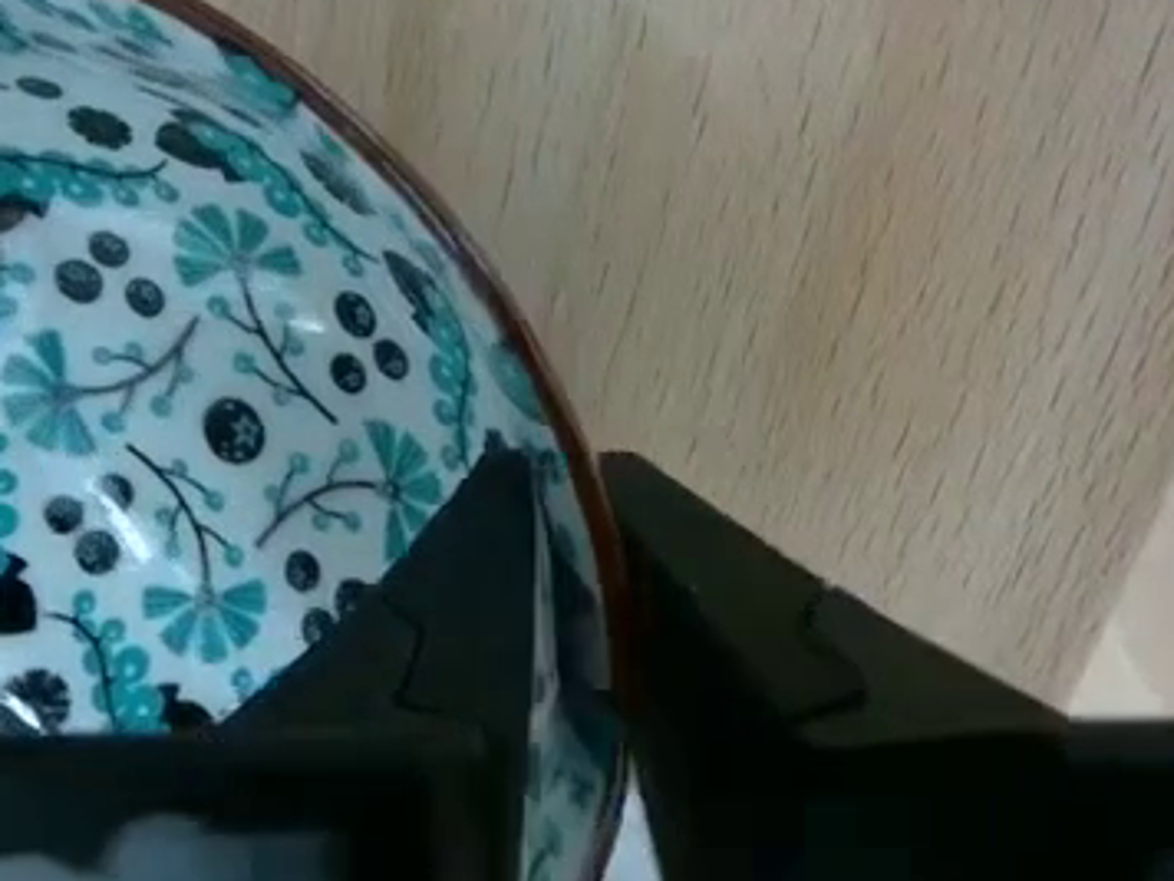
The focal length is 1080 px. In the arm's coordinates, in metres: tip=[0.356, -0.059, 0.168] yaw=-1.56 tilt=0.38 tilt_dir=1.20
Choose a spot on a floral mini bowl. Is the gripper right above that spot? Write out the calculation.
Floral mini bowl: at (14, 354)
Where the gripper would land: (656, 425)
Error right in the picture ≈ -0.092 m
Error up in the picture ≈ 0.005 m
Picture right, in the arm's axes = (cos(yaw), sin(yaw)) = (cos(-1.56), sin(-1.56)) = (0.011, -1.000)
Picture up, in the arm's axes = (-sin(yaw), cos(yaw)) = (1.000, 0.011)
Move = error right · picture right + error up · picture up = -0.092 · (0.011, -1.000) + 0.005 · (1.000, 0.011) = (0.004, 0.092) m
Goal = tip + move = (0.356, -0.059) + (0.004, 0.092) = (0.360, 0.033) m
Length of the move = √(0.004² + 0.092²) = 0.092 m
Lined up (within 0.02 m)? 0.092 ≥ 0.02, so no
